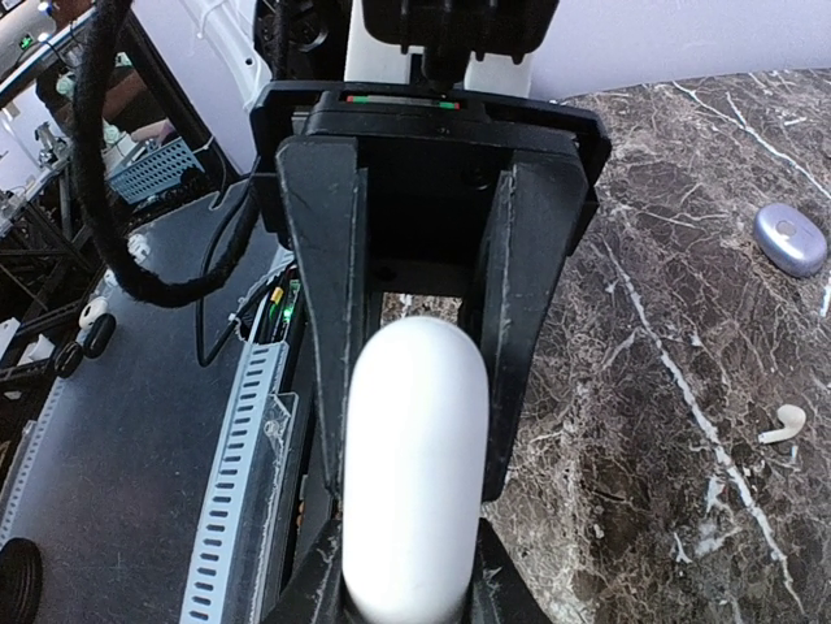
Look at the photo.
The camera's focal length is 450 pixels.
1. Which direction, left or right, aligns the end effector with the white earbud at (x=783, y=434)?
Pretty sure it's right.
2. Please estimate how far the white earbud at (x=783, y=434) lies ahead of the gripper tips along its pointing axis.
Close to 6.9 centimeters.
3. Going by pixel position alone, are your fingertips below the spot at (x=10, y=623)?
No.
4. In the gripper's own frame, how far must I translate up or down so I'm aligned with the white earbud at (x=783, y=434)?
It's 4.9 centimeters down in the gripper's frame.
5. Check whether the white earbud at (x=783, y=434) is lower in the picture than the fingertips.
No.
